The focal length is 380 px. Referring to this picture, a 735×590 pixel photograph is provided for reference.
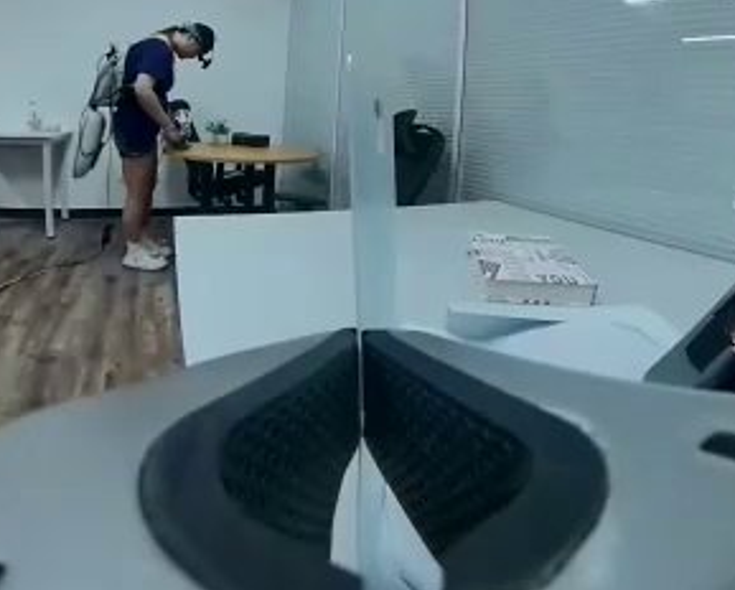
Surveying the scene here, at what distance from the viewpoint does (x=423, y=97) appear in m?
1.441

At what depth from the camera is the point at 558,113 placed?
0.968 m

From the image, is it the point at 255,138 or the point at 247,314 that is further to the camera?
the point at 255,138

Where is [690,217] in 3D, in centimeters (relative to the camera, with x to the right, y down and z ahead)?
(75.4, -11.9, 75.5)

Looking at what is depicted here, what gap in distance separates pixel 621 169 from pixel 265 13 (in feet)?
9.964

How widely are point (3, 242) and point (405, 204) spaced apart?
2669mm

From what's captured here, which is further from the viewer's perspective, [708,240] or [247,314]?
[708,240]

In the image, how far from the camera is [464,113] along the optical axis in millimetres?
1275

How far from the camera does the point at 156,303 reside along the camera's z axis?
1842mm

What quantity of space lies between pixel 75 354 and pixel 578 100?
1.984m

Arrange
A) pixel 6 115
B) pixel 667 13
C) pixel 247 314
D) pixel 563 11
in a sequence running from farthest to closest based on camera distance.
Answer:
pixel 6 115 → pixel 563 11 → pixel 667 13 → pixel 247 314

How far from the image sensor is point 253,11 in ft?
8.167

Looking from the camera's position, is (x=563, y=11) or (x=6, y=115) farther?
(x=6, y=115)

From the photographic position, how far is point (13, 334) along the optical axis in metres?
1.374

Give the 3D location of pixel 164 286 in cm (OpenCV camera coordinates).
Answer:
(-110.5, 0.6, 202.1)

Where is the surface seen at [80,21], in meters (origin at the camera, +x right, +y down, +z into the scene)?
(-2.265, -1.885, 1.977)

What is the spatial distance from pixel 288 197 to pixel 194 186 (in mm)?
929

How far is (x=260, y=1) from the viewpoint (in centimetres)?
247.6

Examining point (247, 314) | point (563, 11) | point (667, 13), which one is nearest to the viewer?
point (247, 314)

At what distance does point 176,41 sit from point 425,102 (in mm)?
1502

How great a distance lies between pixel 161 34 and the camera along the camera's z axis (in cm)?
164.7

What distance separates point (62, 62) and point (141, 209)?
1.535 meters

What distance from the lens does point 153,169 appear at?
78.27 inches
